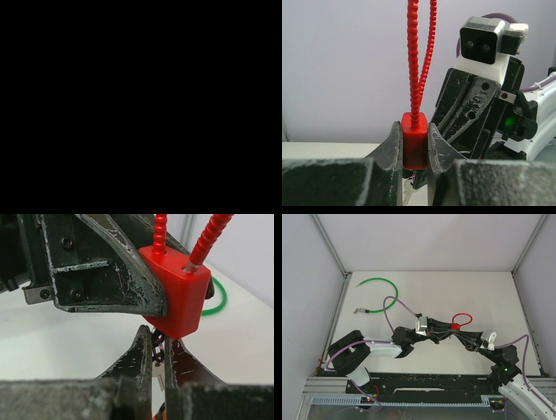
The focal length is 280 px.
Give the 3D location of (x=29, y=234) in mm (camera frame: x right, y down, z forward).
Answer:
(-63, -49, 164)

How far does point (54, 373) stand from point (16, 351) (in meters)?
0.09

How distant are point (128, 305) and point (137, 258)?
0.077 ft

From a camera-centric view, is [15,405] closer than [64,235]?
Yes

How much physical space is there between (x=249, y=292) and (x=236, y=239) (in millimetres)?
172

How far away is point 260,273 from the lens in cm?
77.3

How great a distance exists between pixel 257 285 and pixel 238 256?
0.375 feet

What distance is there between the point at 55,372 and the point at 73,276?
345 millimetres

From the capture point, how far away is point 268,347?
596mm

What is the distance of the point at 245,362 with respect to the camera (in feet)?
1.79

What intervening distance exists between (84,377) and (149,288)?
385 mm

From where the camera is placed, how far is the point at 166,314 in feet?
0.37

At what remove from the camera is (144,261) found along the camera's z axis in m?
0.11

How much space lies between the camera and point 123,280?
0.12 meters

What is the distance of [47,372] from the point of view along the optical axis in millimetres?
468

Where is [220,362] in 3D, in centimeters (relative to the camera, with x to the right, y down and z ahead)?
(16.7, 8.9, 54.0)

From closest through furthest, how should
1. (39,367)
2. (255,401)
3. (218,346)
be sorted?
(255,401) → (39,367) → (218,346)

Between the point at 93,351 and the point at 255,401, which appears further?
the point at 93,351

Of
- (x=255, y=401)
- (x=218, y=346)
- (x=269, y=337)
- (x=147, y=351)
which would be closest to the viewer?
(x=255, y=401)

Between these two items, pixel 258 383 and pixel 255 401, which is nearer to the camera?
pixel 255 401

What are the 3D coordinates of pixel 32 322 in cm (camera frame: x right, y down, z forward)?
(-20.5, 1.0, 56.2)

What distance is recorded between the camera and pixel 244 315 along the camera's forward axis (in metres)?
0.70

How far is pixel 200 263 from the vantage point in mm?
100
